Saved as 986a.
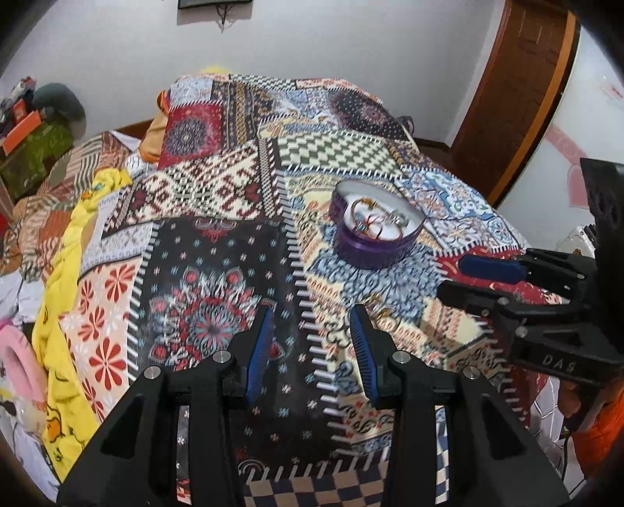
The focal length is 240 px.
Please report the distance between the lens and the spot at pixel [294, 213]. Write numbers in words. twenty-six centimetres
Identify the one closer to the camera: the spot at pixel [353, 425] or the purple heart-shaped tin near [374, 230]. the spot at pixel [353, 425]
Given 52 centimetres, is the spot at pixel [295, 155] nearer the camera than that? yes
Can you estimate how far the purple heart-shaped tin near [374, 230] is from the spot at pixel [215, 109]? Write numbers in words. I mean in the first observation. fifty-five centimetres
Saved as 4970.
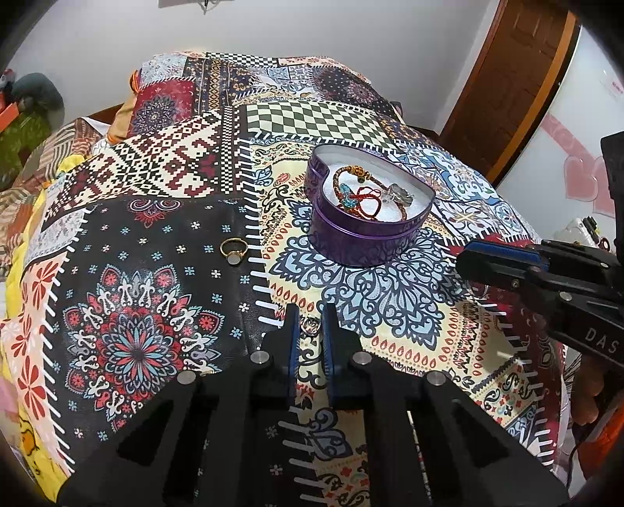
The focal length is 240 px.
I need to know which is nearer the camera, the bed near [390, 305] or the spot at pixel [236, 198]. the bed near [390, 305]
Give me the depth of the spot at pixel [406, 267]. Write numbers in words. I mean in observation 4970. fifteen centimetres
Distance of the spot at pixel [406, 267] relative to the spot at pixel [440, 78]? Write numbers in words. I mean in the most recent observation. two hundred fourteen centimetres
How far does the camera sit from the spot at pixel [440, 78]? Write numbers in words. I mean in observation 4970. one hundred thirty-nine centimetres
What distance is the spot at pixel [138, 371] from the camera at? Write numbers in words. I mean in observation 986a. twelve centimetres
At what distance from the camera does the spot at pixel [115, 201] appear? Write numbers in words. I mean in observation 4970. fourteen centimetres
